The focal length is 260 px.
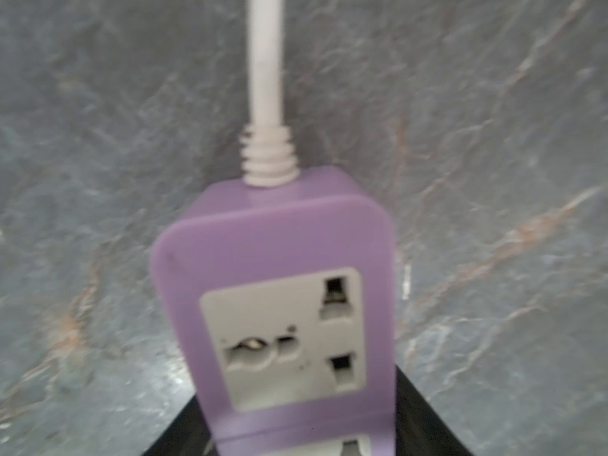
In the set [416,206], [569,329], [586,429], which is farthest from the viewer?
[586,429]

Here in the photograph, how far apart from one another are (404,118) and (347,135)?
0.056ft

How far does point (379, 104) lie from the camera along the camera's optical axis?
0.070m

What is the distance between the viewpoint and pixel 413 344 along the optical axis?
0.102 metres

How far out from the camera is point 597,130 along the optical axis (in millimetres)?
77

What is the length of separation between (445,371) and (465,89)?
0.338 feet

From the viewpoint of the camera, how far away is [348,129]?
72 millimetres

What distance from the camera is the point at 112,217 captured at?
7.6cm

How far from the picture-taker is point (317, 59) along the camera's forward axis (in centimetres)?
6.6

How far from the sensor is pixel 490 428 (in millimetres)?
124

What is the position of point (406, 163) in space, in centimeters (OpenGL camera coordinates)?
(3.1, 1.8, -7.7)

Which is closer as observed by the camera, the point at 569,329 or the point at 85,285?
the point at 85,285

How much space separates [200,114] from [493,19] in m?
0.080

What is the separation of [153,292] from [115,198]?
1.20 inches

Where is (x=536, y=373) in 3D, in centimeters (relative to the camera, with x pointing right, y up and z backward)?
(10.5, -6.2, -11.3)

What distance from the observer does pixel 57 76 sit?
2.50 inches

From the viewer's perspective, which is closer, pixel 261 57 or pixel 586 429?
pixel 261 57
